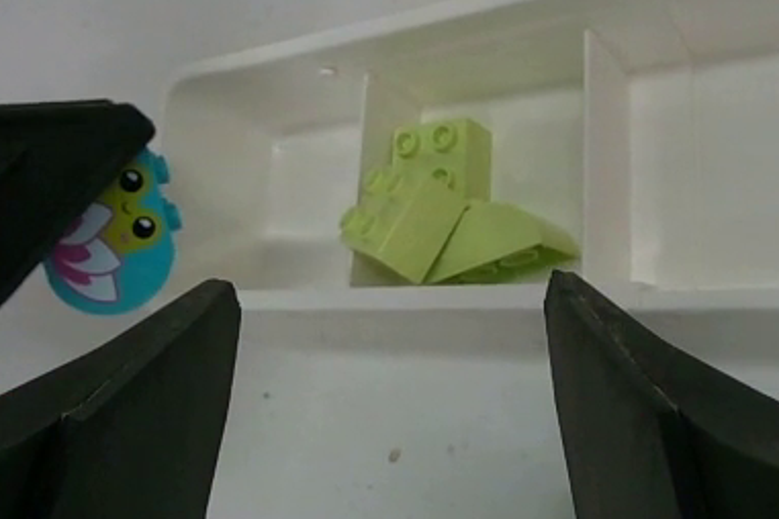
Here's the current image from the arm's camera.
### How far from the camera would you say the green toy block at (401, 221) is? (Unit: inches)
10.0

